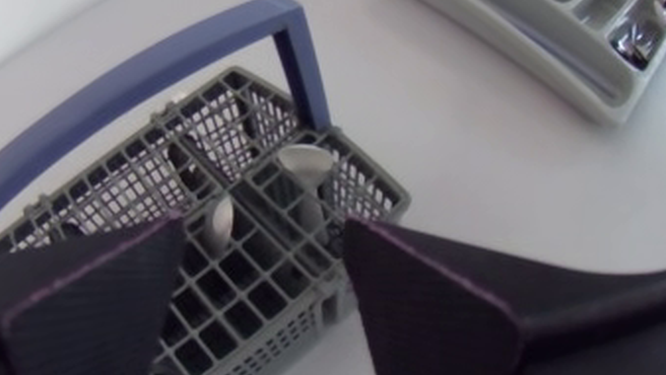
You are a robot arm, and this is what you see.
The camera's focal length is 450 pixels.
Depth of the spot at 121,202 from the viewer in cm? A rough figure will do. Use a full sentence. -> The distance from the camera to the spot at 121,202 is 24 cm.
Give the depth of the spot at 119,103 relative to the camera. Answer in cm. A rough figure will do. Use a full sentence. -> The range from the camera to the spot at 119,103 is 14 cm.
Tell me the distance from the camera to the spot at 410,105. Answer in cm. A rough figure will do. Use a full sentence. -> From the viewpoint of this photo, the spot at 410,105 is 41 cm away.
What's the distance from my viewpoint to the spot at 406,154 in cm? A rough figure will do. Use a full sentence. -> From the lens, the spot at 406,154 is about 38 cm away.
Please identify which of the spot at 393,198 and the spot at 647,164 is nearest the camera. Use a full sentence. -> When the spot at 393,198 and the spot at 647,164 are compared by distance to the camera, the closer is the spot at 393,198.
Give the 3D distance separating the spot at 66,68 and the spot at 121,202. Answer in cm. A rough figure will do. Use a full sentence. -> From the spot at 66,68 to the spot at 121,202 it is 34 cm.
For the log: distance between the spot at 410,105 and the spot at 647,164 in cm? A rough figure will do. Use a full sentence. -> Going straight from the spot at 410,105 to the spot at 647,164 covers 25 cm.
